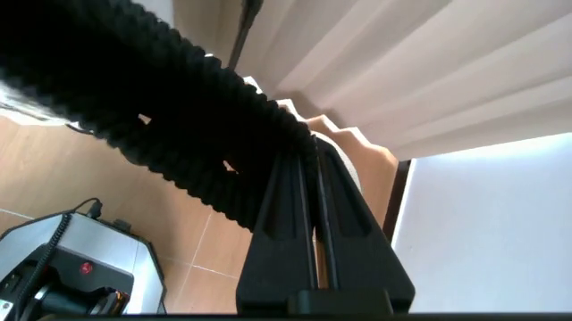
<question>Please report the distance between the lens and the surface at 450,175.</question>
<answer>Roughly 1.210 meters.</answer>
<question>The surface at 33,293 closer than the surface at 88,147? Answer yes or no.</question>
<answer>yes</answer>
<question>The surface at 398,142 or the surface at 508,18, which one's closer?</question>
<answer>The surface at 508,18.</answer>
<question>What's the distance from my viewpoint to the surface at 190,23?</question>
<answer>That's 1.046 meters.</answer>
